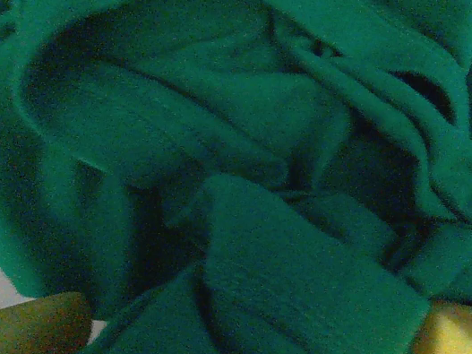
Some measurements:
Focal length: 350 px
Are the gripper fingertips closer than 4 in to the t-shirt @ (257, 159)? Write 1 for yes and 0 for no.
1
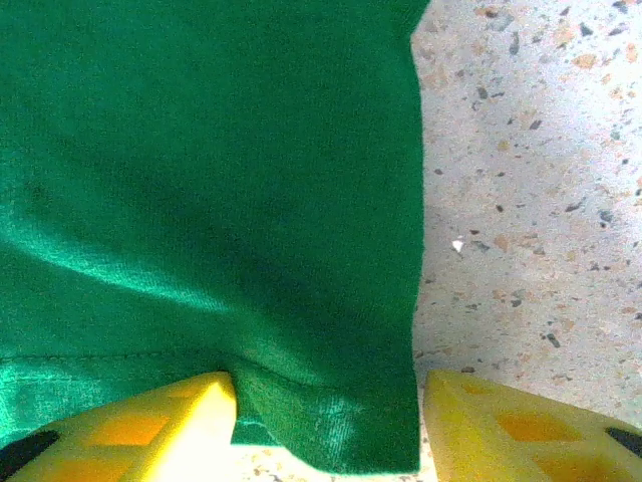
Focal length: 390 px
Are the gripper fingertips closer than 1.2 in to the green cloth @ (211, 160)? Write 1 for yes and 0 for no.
0
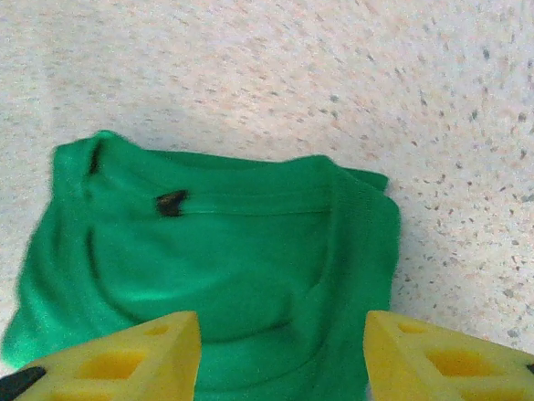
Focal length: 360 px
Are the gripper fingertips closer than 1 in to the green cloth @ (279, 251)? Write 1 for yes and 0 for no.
0
